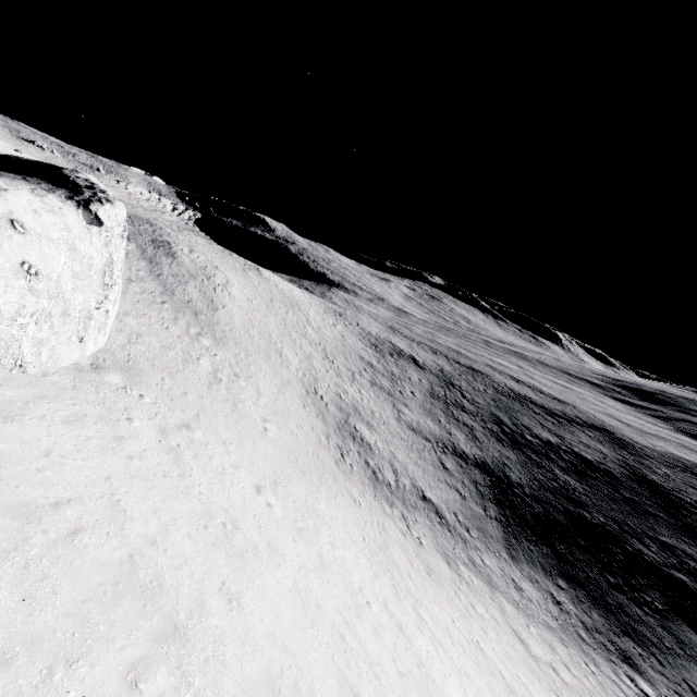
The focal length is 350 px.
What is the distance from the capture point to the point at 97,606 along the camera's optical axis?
23.1ft

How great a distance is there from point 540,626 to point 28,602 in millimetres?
31497

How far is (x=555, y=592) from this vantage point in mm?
30094

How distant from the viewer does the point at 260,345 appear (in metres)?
36.8

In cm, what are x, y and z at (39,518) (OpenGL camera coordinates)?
(-704, -389, -795)

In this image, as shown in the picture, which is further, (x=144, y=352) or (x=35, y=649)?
(x=144, y=352)

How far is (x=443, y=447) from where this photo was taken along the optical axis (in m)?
44.5

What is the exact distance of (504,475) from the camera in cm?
4444

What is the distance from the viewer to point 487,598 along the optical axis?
25234 millimetres

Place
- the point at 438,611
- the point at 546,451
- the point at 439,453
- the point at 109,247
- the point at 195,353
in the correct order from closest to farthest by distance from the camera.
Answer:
the point at 109,247 → the point at 438,611 → the point at 195,353 → the point at 439,453 → the point at 546,451

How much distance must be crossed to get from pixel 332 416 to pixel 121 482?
25477 millimetres

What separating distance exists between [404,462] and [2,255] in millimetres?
34219

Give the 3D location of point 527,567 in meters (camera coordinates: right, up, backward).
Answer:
(16.39, -20.08, -31.89)

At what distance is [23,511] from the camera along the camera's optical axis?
7852 millimetres

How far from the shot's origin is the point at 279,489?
19703mm

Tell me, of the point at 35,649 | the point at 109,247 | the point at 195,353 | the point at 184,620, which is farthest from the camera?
the point at 195,353

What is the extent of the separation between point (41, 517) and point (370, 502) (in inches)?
923

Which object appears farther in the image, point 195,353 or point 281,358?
point 281,358

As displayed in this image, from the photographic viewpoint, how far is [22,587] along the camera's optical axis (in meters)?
6.41

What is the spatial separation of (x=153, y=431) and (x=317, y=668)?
35.6ft

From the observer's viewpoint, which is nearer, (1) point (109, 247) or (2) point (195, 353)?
(1) point (109, 247)

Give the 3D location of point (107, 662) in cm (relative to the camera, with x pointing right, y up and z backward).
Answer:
(-432, -562, -623)

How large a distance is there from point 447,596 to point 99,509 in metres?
21.8
